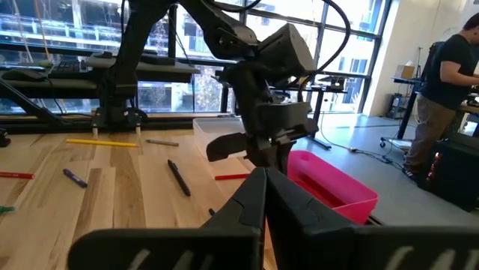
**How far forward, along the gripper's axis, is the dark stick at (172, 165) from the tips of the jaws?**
Approx. 35.7 cm.

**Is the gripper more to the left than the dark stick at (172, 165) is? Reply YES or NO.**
NO.

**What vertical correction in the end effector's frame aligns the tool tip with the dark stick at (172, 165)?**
18.1 cm down.

